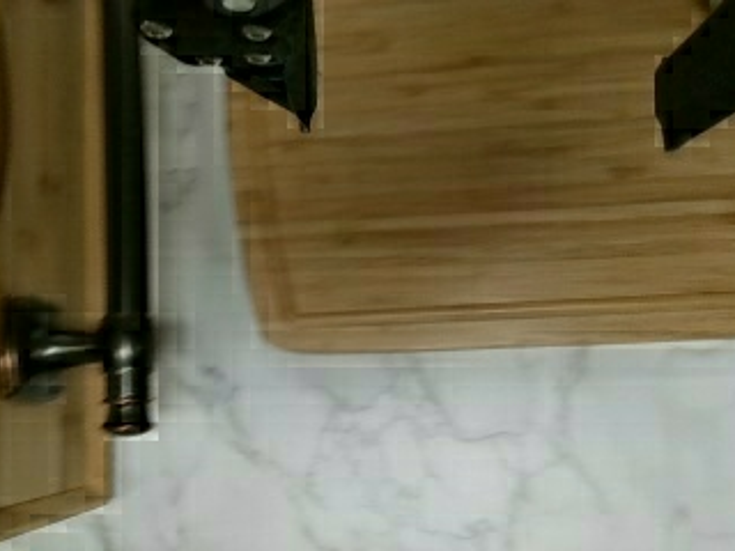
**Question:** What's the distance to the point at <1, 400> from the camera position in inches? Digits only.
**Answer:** 12.2

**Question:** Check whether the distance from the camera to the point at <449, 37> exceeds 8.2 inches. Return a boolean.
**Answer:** True

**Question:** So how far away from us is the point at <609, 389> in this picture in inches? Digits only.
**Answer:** 15.6

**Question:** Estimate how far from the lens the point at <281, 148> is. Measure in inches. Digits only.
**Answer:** 16.2

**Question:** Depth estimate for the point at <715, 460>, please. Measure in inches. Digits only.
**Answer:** 15.4

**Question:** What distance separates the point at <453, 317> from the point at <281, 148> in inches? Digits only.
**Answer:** 5.5

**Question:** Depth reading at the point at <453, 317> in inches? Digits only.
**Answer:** 15.5

